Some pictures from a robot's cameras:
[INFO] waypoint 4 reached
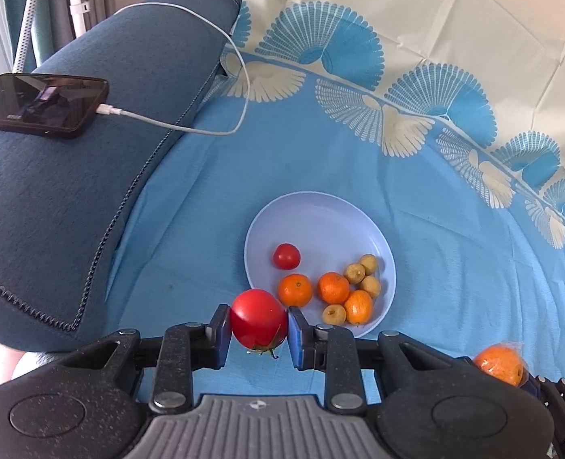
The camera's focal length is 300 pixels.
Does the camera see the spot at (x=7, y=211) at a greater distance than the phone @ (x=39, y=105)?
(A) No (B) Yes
(A) No

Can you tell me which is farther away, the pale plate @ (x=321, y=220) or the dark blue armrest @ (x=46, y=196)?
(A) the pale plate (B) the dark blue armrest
(A) the pale plate

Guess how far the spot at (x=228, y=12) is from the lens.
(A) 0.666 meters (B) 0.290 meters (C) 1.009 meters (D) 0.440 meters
(D) 0.440 meters

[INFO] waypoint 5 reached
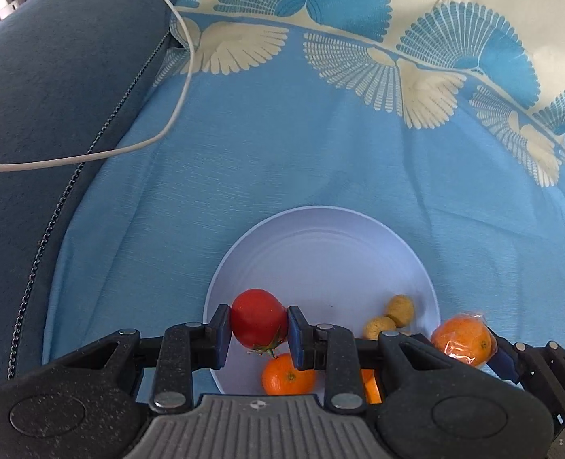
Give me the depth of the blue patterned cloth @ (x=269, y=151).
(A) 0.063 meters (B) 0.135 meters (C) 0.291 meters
(C) 0.291 meters

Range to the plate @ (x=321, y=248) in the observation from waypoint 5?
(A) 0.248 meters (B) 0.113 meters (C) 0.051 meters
(A) 0.248 meters

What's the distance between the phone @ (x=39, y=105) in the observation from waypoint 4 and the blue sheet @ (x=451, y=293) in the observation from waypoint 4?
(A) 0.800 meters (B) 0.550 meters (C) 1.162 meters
(B) 0.550 meters

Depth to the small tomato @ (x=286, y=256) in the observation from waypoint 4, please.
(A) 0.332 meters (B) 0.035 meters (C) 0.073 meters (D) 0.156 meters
(A) 0.332 meters

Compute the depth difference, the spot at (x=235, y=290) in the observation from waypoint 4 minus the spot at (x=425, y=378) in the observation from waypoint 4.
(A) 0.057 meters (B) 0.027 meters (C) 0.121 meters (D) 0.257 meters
(D) 0.257 meters

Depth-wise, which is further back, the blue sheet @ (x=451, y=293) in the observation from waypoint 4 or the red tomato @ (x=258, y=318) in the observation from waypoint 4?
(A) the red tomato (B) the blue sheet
(B) the blue sheet

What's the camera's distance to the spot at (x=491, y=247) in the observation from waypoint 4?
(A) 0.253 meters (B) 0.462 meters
(B) 0.462 meters

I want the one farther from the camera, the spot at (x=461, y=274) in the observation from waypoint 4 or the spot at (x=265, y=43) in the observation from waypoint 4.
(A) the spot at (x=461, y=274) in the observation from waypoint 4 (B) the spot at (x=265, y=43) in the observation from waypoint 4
(B) the spot at (x=265, y=43) in the observation from waypoint 4

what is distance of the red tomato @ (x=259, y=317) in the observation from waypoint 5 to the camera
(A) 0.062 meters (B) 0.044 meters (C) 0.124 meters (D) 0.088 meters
(C) 0.124 meters

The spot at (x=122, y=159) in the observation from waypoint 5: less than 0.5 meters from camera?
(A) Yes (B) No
(A) Yes

